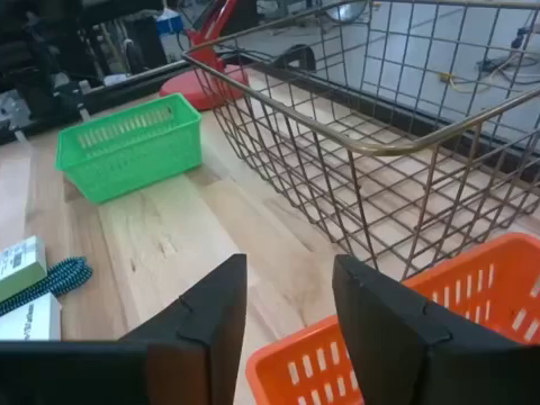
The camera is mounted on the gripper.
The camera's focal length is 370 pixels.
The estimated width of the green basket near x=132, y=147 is 138 mm.
